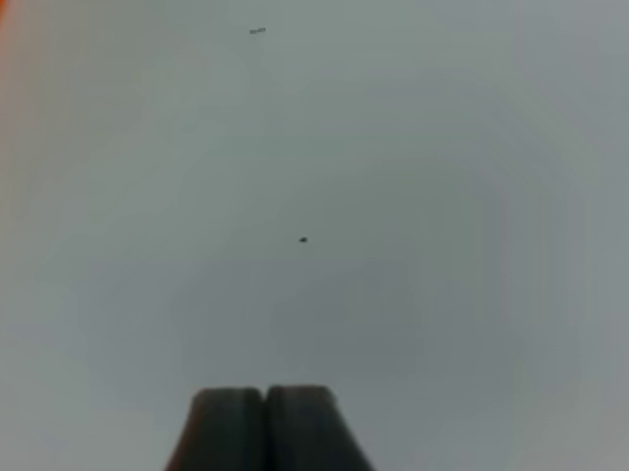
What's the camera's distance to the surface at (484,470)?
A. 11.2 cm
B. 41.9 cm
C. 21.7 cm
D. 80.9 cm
B
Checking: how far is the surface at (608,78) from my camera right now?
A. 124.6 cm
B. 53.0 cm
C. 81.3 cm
B
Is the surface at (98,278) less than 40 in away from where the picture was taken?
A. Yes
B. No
A
